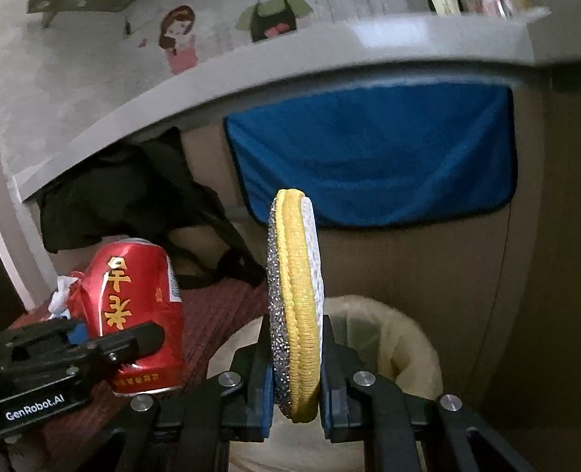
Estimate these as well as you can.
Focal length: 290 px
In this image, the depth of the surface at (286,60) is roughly 280 mm.
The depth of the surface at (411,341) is 266 mm.
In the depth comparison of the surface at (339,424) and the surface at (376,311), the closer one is the surface at (339,424).
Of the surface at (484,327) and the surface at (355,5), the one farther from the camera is the surface at (355,5).
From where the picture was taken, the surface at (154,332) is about 155 mm away.
